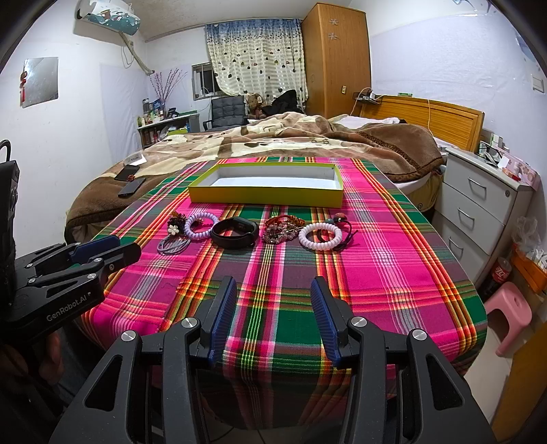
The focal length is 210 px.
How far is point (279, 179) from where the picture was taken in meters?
0.456

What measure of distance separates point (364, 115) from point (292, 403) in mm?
2381

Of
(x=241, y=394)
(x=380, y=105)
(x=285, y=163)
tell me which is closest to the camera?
(x=241, y=394)

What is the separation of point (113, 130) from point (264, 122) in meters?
1.599

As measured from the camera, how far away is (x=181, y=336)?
0.219ft

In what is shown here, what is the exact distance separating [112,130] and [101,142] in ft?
0.780

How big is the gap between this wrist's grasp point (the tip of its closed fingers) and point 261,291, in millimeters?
77

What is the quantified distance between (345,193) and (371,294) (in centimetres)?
24.4

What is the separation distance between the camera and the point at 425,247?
0.238 m

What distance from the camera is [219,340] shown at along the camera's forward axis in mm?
77

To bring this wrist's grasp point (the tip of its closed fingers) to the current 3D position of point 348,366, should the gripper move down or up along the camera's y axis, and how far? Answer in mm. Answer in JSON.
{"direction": "down", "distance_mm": 17}

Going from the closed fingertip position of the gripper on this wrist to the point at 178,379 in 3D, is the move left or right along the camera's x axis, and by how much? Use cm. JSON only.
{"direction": "left", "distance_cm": 3.0}

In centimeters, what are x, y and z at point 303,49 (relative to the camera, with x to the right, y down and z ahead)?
(41.3, -237.1, 199.9)

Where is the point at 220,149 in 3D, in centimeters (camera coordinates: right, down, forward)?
(-26.0, -40.0, 98.1)

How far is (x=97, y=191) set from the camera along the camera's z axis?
24.15 inches

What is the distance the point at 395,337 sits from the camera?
0.069 meters

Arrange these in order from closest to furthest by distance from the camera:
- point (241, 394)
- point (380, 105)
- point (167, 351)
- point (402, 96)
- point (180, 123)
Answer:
point (167, 351), point (241, 394), point (402, 96), point (380, 105), point (180, 123)

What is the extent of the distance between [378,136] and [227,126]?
192.1 centimetres

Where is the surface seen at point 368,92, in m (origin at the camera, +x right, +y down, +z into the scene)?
(0.984, -1.400, 1.651)

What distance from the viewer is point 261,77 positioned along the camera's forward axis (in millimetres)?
2260

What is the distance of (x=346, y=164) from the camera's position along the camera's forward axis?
0.553 metres

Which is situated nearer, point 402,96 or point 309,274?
point 309,274

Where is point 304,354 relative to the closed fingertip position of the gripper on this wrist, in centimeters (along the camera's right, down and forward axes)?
(2.4, 6.1, 1.3)

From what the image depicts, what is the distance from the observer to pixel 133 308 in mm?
178

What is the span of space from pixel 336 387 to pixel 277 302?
0.097 metres

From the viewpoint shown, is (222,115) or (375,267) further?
(222,115)

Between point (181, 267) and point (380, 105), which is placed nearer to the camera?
point (181, 267)
